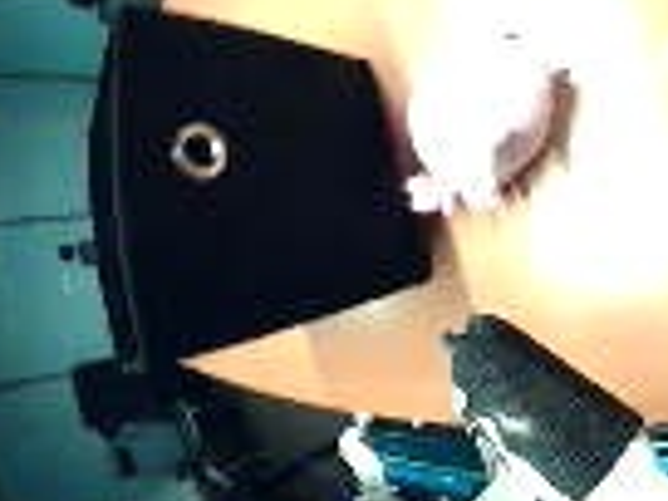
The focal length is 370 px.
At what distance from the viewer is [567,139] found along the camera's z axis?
25.1cm

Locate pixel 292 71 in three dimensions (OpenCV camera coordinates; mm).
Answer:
(-47, -168, 337)

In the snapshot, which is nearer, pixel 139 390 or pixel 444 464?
pixel 444 464

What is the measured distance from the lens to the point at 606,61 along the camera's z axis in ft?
0.689

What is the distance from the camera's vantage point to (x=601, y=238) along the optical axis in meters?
0.242

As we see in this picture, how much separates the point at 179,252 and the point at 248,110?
0.130m

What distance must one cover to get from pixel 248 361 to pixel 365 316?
45.9cm

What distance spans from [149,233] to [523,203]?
0.952ft

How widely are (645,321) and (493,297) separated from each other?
0.144 metres

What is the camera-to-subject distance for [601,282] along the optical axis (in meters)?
0.247

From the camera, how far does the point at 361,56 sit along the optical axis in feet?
1.405

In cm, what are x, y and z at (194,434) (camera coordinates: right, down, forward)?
(-122.8, 151.9, 297.8)

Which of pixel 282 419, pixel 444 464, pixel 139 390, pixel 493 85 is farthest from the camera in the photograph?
pixel 139 390

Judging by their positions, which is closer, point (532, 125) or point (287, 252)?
point (532, 125)

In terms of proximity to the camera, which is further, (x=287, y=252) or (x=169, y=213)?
(x=287, y=252)

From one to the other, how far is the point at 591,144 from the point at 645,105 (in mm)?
54

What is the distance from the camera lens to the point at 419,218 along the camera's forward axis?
1.283 feet

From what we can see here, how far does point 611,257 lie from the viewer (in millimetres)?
238

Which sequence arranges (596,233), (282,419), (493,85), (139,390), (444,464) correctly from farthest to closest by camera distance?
(139,390), (282,419), (444,464), (596,233), (493,85)

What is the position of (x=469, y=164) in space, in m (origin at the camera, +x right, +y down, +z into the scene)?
(0.092, -0.060, 0.240)

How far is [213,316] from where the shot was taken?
251 mm

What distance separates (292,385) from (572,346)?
1.766ft

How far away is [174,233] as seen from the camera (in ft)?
0.809
